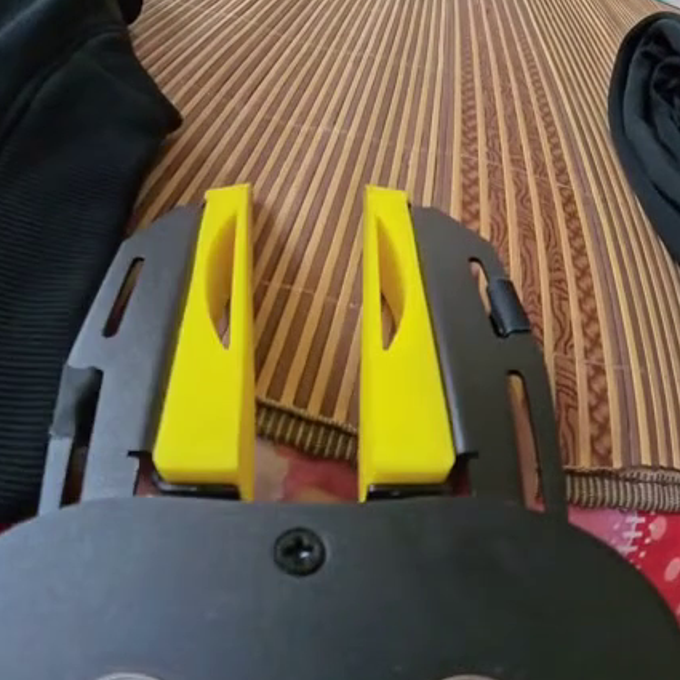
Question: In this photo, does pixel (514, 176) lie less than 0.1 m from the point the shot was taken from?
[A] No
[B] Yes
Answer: [A]

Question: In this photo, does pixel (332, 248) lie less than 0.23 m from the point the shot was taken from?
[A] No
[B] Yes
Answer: [B]

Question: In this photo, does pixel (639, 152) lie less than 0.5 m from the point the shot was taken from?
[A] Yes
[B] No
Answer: [A]

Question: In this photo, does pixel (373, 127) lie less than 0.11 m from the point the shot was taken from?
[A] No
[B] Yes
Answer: [A]

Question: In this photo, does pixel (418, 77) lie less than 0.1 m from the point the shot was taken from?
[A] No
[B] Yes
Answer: [A]

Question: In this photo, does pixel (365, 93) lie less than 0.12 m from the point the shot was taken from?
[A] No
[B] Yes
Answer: [A]

